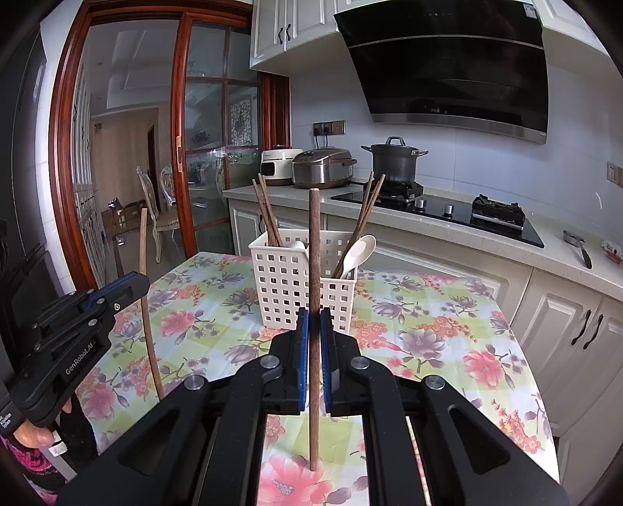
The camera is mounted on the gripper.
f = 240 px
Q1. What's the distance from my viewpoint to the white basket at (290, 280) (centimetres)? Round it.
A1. approx. 33 cm

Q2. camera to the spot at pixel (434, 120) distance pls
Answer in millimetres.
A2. approx. 891 mm

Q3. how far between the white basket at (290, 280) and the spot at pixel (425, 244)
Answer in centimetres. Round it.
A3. approx. 51 cm

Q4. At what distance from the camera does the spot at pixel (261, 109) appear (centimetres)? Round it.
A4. approx. 151 cm

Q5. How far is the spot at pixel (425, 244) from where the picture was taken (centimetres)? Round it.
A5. approx. 68 cm

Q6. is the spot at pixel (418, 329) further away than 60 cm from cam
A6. no

